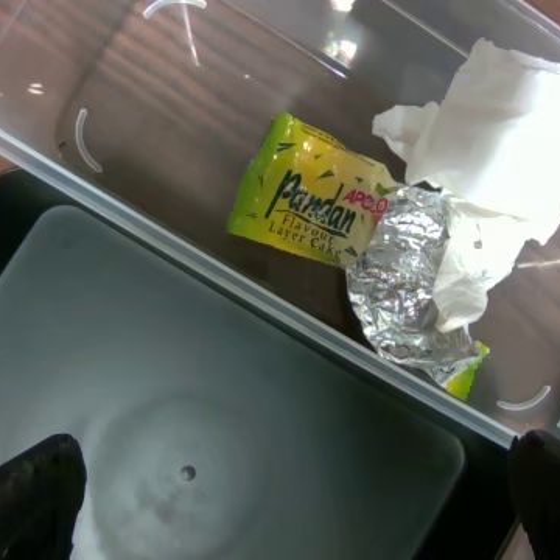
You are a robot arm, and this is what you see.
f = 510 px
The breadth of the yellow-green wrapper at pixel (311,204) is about 6.5 centimeters.
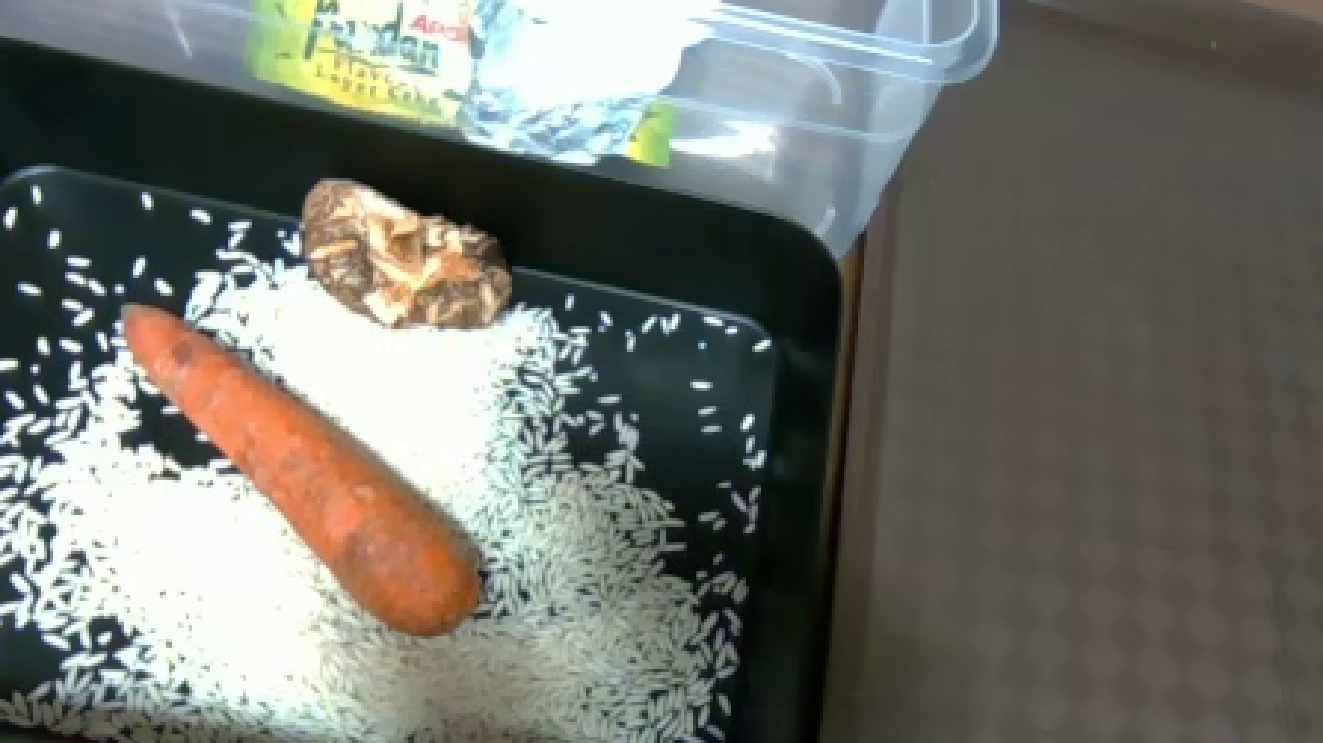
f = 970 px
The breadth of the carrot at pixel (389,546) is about 2.4 centimeters.
